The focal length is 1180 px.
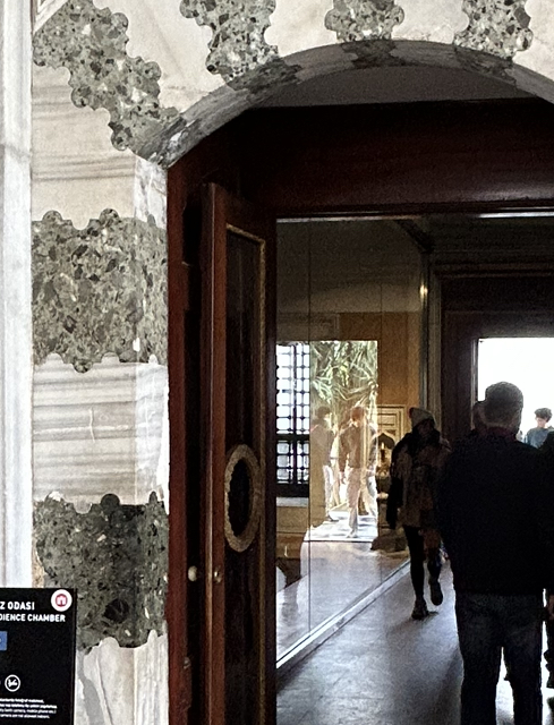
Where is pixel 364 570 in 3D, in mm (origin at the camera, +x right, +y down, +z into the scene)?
(718, 1705, 9573)

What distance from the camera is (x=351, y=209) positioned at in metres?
4.23

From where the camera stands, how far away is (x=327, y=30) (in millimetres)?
3138

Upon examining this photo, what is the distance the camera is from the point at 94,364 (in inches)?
132

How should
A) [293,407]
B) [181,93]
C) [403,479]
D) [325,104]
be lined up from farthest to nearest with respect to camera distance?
[403,479] > [293,407] > [325,104] > [181,93]

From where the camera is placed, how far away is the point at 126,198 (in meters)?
3.34

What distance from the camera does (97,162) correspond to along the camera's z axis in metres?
3.35

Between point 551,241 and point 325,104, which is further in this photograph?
point 551,241

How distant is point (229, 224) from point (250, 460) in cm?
84

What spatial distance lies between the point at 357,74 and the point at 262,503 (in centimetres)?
156

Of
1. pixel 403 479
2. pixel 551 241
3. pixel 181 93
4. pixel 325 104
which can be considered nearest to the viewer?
pixel 181 93

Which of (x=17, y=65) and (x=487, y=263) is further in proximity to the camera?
(x=487, y=263)

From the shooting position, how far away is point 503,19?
2998mm

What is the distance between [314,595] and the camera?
7.67 m

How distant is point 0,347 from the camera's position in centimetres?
330

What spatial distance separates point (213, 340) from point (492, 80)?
1.33 meters

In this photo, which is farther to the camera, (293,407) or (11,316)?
(293,407)

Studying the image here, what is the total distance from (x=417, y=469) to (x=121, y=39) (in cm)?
562

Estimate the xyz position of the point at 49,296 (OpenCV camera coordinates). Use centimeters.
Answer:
(-63, -18, 340)

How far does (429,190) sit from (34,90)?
142 cm

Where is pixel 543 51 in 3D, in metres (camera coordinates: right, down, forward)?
(0.67, -0.79, 2.97)

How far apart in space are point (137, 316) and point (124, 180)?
375 millimetres

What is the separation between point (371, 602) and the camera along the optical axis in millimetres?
9116
